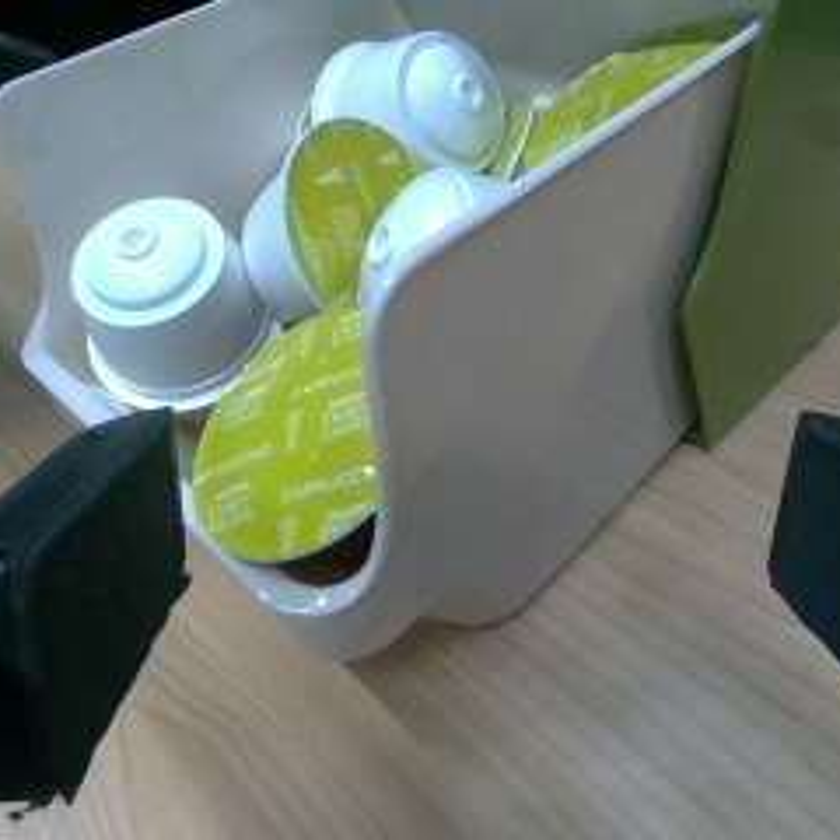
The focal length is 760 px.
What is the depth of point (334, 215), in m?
0.167
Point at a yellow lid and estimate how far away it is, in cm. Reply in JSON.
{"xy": [285, 467], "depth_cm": 13.4}
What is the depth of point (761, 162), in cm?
15.2
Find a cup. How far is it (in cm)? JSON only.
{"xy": [176, 320], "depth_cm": 17.1}
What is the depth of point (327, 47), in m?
0.223
